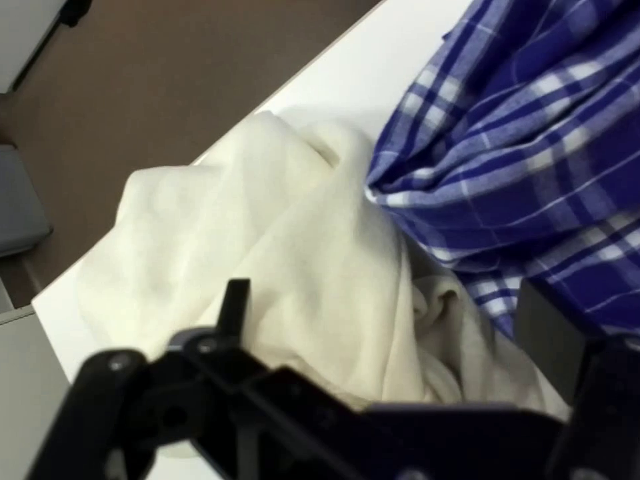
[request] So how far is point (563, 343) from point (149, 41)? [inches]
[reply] 73.8 inches
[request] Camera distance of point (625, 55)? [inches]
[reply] 7.9 inches
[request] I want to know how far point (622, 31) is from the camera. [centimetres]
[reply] 20.6 centimetres
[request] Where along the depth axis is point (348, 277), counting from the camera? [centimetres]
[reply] 27.2 centimetres
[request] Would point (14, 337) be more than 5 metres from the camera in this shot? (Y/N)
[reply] N
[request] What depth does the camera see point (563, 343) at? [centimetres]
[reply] 13.5 centimetres
